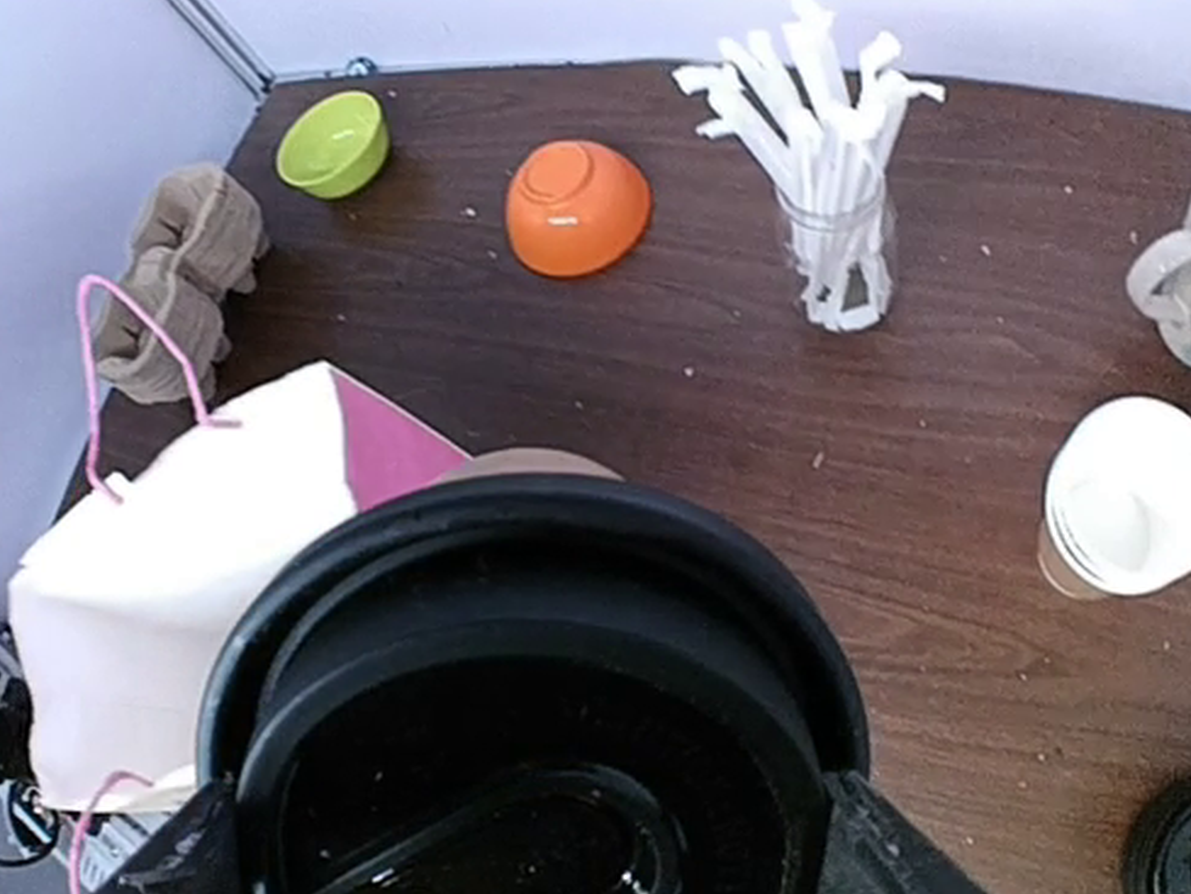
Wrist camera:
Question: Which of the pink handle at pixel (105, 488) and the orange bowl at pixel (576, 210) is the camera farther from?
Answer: The orange bowl.

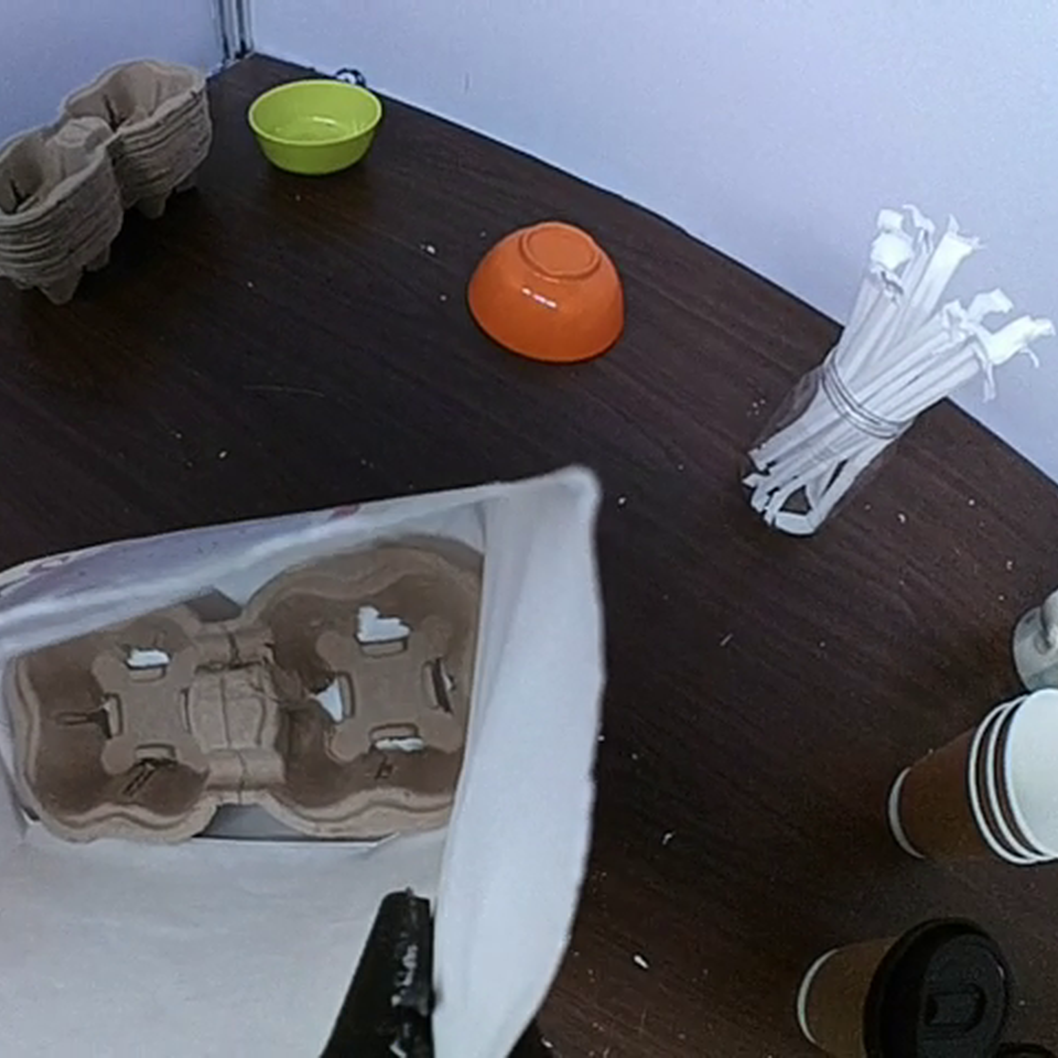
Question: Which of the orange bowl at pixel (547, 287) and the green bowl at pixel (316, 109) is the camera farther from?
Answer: The green bowl.

